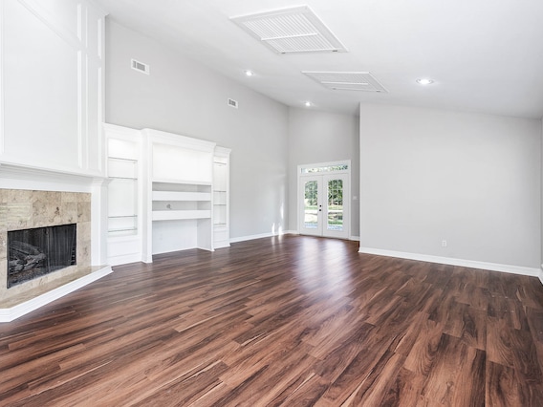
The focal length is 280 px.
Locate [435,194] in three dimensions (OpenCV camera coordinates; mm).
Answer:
(3042, -168, 4945)

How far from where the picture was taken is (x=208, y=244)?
20.1 ft

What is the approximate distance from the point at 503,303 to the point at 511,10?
9.57 feet

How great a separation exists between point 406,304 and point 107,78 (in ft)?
18.4

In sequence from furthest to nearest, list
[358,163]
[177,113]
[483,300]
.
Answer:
[358,163], [177,113], [483,300]

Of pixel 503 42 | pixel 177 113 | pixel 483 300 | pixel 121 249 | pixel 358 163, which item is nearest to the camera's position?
pixel 503 42

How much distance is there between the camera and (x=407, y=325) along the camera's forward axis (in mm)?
2489

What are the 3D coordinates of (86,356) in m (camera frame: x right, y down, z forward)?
(-1.33, 1.11, 2.06)

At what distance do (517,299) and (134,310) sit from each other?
4.33 metres

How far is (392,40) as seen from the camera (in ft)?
9.41

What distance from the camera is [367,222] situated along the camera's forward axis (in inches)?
226

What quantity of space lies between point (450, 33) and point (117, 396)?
3.77 metres

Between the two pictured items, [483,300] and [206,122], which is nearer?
[483,300]

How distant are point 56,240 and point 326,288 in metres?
3.59

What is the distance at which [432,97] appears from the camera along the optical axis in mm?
4284

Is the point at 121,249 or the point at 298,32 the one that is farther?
the point at 121,249

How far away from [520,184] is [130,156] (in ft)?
21.5

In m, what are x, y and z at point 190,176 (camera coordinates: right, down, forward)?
(-1.78, -0.60, 6.21)

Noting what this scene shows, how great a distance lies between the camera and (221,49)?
490cm

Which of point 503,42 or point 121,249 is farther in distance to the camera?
point 121,249

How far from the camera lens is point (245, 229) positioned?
7502 mm

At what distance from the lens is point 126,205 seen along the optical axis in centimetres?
511

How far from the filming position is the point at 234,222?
723 centimetres
